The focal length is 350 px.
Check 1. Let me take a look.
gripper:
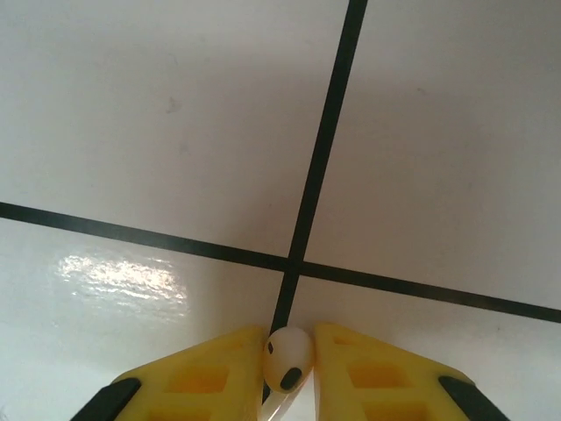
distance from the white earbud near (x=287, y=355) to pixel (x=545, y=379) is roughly 78 millimeters
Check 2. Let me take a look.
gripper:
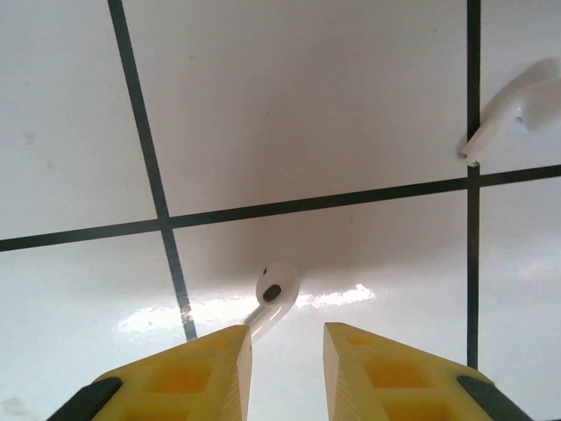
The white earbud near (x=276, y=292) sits 118 millimeters from the camera.
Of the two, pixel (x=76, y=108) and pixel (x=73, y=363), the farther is pixel (x=73, y=363).
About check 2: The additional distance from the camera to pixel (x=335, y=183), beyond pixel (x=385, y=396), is 52 millimeters.
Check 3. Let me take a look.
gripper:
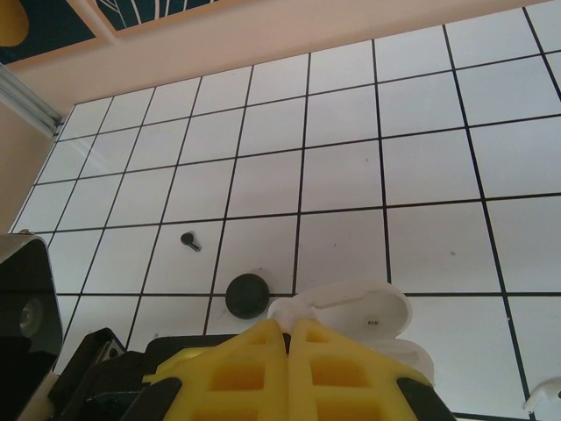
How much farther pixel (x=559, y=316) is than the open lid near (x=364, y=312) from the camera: 177 millimeters.
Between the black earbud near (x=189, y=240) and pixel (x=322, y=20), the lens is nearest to the black earbud near (x=189, y=240).
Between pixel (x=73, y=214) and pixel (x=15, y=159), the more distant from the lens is pixel (x=15, y=159).
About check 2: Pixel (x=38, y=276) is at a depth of 117 millimeters.
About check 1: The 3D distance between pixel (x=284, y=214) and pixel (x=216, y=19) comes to 45 millimeters.
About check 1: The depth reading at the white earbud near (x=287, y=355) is 85 millimeters.
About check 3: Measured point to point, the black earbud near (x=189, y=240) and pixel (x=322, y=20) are 382 millimeters apart.
